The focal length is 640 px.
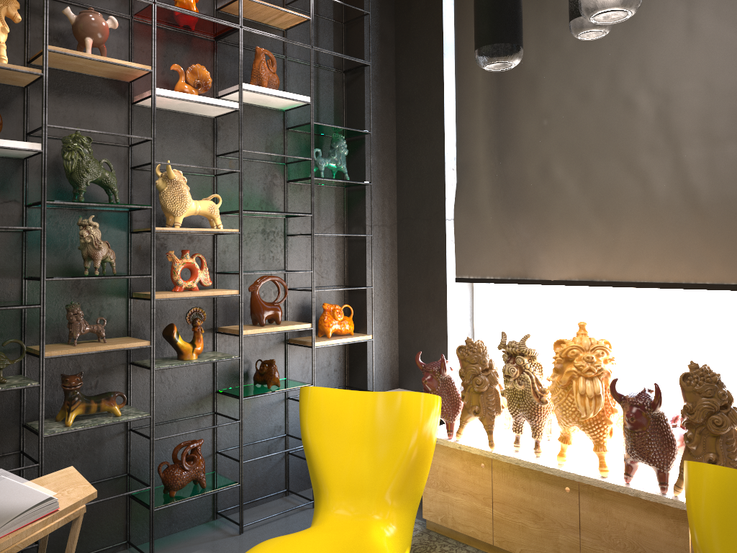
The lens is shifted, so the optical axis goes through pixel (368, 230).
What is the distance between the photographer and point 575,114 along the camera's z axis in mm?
3472

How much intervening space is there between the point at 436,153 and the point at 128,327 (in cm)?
216

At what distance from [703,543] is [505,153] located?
244 centimetres

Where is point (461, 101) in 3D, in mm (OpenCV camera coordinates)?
(593, -822, 4051)

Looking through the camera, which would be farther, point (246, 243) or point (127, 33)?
point (246, 243)

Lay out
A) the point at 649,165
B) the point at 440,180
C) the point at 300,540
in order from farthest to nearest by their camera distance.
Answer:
the point at 440,180
the point at 649,165
the point at 300,540

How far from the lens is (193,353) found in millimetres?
3309

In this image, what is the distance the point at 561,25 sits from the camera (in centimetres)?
354

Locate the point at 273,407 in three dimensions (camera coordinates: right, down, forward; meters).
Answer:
(-0.58, 1.08, 3.88)

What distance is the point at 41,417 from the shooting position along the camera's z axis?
2730 mm

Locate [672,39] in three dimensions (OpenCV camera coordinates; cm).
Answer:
(149, -94, 312)

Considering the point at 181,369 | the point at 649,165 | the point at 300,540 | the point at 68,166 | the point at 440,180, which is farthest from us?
the point at 440,180

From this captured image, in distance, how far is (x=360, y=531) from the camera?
2533 millimetres

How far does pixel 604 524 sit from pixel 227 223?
244cm

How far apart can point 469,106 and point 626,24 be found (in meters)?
1.04

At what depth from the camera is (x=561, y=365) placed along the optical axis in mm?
2760

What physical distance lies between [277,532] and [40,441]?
1.35 metres

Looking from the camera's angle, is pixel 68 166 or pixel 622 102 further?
pixel 622 102

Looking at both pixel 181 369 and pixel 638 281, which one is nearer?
pixel 638 281

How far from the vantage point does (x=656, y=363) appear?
3.41 metres

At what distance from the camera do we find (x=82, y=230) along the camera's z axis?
2914mm

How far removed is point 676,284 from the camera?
3079 mm

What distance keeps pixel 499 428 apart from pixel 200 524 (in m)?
1.74
